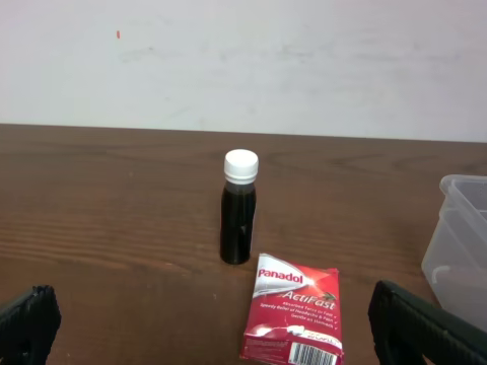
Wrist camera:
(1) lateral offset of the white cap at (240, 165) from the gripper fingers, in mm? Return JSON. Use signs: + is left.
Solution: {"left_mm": -30}
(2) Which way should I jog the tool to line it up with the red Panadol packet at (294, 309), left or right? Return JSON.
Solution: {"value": "right"}
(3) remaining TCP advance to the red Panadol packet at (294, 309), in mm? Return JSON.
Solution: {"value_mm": 109}
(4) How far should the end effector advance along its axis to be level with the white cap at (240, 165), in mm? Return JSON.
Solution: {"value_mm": 192}
